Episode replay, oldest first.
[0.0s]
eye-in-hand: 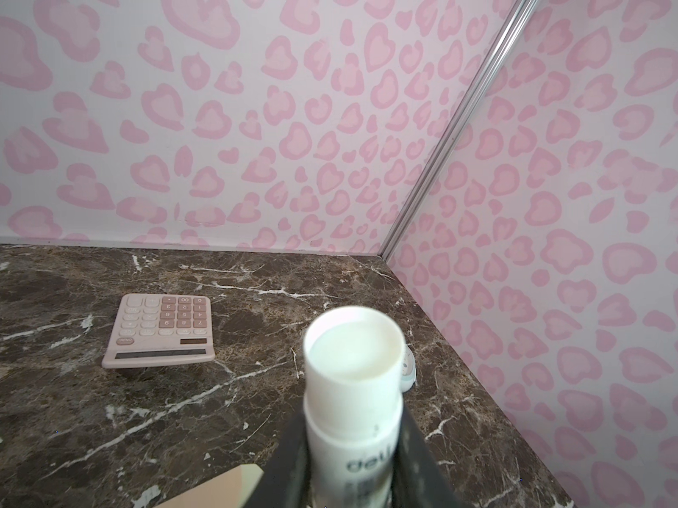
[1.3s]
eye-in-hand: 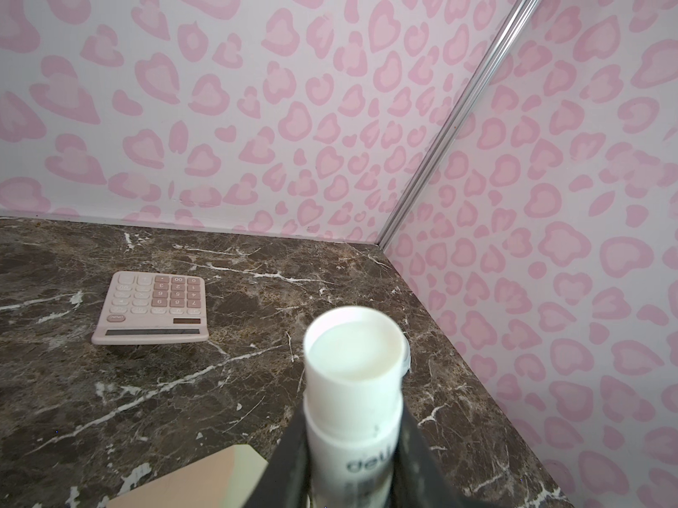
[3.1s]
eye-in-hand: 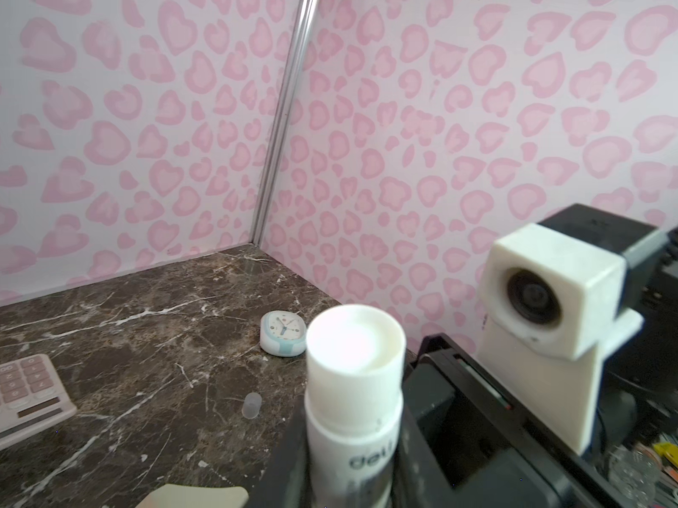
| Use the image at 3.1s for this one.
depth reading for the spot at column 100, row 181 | 54 centimetres |
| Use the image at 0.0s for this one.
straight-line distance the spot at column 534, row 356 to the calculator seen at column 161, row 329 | 71 centimetres |
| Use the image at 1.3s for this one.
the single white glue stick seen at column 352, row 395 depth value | 6 centimetres |
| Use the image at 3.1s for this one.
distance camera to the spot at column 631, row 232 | 8 centimetres |
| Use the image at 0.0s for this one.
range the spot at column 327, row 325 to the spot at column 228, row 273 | 55 centimetres |
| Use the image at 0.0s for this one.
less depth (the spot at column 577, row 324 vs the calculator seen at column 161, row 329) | The calculator seen at column 161, row 329 |
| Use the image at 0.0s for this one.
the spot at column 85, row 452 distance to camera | 30 centimetres |
